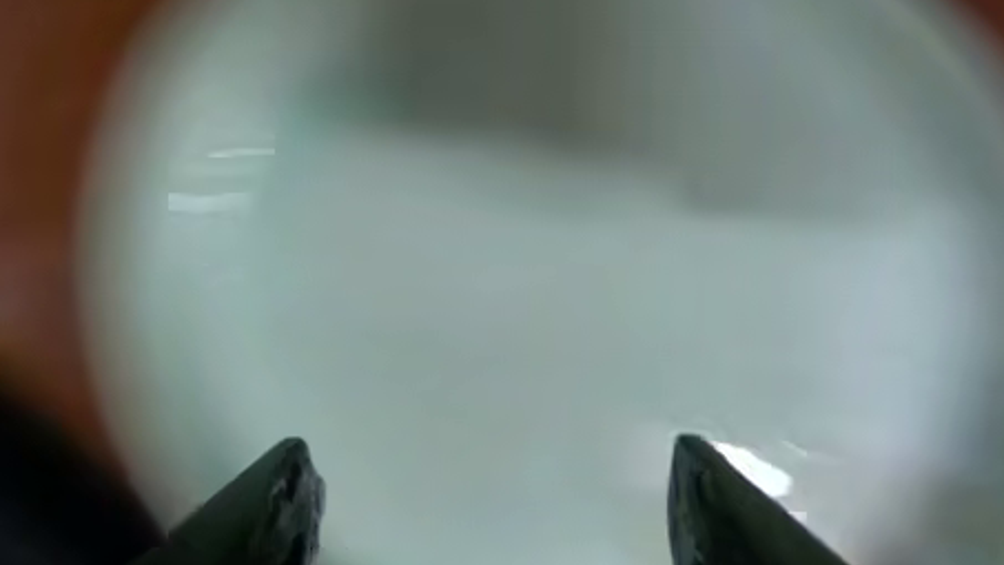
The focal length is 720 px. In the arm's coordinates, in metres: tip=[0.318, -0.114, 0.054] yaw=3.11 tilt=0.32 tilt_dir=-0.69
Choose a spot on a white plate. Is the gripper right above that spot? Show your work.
White plate: pixel (572, 182)
Going straight down, the gripper lands at: (558, 328)
Error right in the picture ≈ 0.002 m
Error up in the picture ≈ 0.032 m
Picture right, in the arm's axes = (cos(yaw), sin(yaw)) = (cos(3.11), sin(3.11)) = (-1.000, 0.032)
Picture up, in the arm's axes = (-sin(yaw), cos(yaw)) = (-0.032, -1.000)
Move = error right × picture right + error up × picture up = 0.002 × (-1.000, 0.032) + 0.032 × (-0.032, -1.000) = (-0.003, -0.032) m
New position = tip + move = (0.318, -0.114) + (-0.003, -0.032) = (0.315, -0.146) m
Length of the move = √((-0.003)² + (-0.032)²) = 0.032 m
Lined up (within 0.02 m)? 0.032 ≥ 0.02, so no
